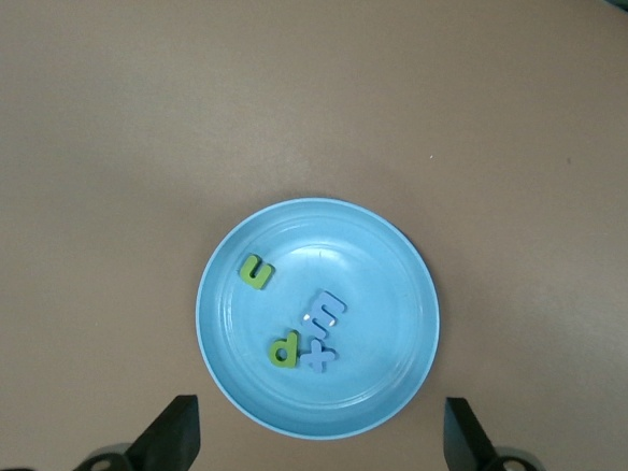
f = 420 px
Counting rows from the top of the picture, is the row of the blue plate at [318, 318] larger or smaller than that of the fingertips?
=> smaller
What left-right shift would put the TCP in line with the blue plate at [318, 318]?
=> 0.6 in to the left
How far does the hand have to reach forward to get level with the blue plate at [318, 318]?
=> 7.5 in
